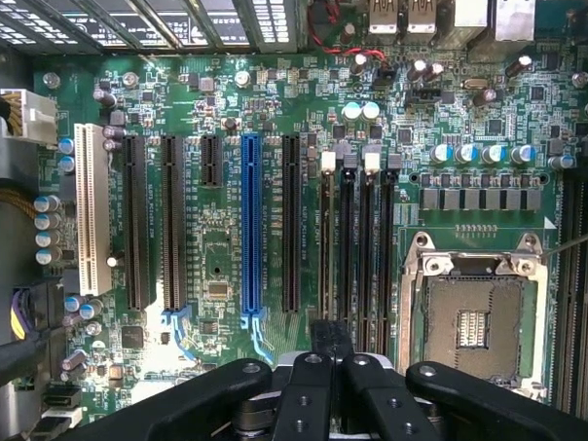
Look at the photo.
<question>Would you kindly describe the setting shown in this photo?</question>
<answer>It is the inside of an open computer case.</answer>
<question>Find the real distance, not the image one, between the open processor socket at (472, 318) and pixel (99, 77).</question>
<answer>230 millimetres.</answer>
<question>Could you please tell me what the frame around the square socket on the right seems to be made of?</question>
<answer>Shiny metal</answer>
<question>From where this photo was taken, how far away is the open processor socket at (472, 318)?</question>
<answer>198 millimetres.</answer>
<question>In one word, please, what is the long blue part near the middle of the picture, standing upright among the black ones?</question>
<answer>Slot</answer>
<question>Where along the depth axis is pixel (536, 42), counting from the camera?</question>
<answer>189 millimetres.</answer>
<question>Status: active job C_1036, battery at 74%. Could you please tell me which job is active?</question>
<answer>The active job is C_1036.</answer>
